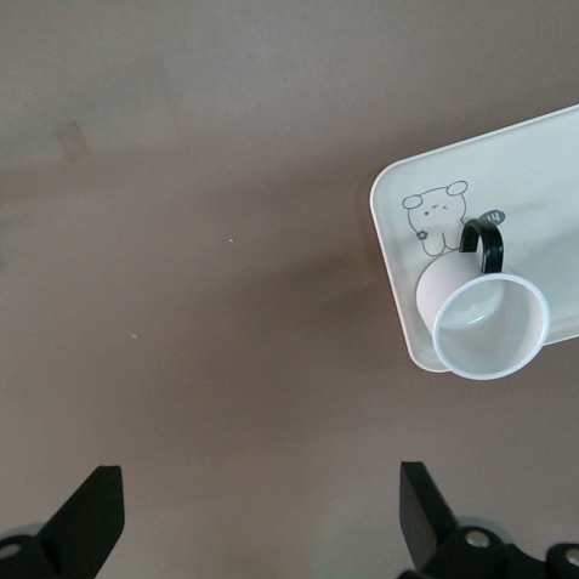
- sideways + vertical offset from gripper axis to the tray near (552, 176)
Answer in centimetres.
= right by 23.9 / up by 14.6
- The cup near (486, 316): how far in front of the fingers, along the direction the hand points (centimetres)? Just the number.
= 30.5
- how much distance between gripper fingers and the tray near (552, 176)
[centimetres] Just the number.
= 38.4
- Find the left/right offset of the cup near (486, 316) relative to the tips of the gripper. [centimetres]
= right by 20.1
